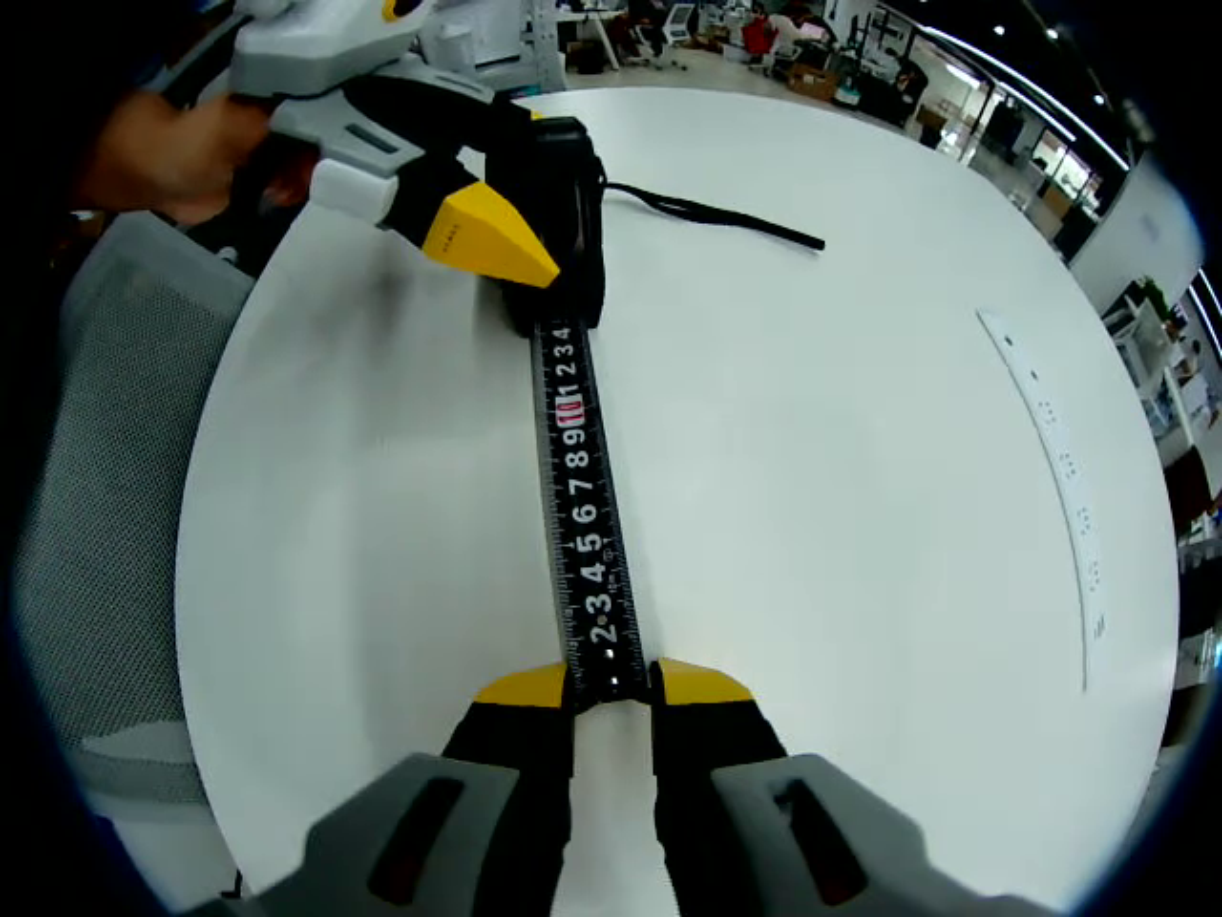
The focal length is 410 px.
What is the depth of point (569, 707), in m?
0.09
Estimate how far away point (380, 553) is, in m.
0.14
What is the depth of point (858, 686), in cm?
11.8
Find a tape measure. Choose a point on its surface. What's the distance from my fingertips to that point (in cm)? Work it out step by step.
Where the fingertips would meet: pixel (628, 657), depth: about 12.5 cm
Tape measure: pixel (596, 610), depth: about 11.5 cm
Forward = object depth - fingertip depth = 11.5 - 12.5 = -1.0 cm
Right of the fingertips: about -1.0 cm
Down from the fingertips: about -2.1 cm
Straight-line distance = sqrt(forward^2 + right^2 + down^2) = sqrt((-1.0)^2 + (-1.0)^2 + (-2.1)^2) = 2.5 cm
